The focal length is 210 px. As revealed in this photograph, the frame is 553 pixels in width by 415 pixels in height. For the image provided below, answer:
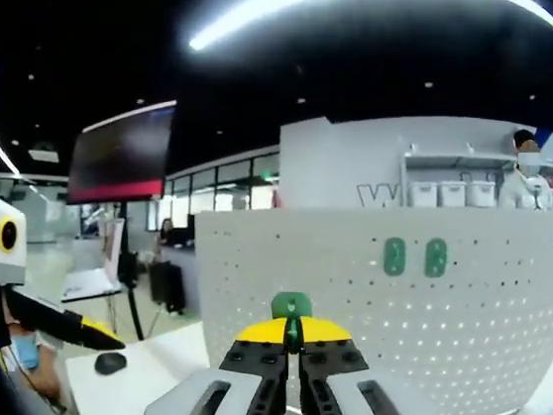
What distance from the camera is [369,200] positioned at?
2.54m

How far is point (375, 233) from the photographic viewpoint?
0.22 meters

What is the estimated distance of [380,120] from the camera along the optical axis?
2.50 metres

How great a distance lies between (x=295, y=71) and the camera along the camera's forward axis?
1.99 m

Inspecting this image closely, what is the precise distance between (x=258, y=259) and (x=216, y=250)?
93 mm

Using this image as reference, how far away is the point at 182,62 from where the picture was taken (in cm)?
174.0

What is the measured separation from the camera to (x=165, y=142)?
590 mm

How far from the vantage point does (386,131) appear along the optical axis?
2455 mm

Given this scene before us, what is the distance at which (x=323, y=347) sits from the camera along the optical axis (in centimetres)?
7.0

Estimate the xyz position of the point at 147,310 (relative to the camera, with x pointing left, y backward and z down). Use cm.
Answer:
(169.2, -207.9, 127.2)

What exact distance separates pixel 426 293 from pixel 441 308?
0.03 m

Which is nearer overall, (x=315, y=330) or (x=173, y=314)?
(x=315, y=330)

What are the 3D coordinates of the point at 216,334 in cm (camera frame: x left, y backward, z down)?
(12.5, -35.3, 25.0)

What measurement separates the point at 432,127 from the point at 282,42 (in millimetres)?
2142

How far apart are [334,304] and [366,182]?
2624 millimetres

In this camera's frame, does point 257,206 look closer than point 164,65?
No

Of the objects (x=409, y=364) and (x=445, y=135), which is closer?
(x=409, y=364)

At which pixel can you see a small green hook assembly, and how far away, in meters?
[290,305], 0.117 meters

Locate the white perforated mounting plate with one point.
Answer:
(507, 321)
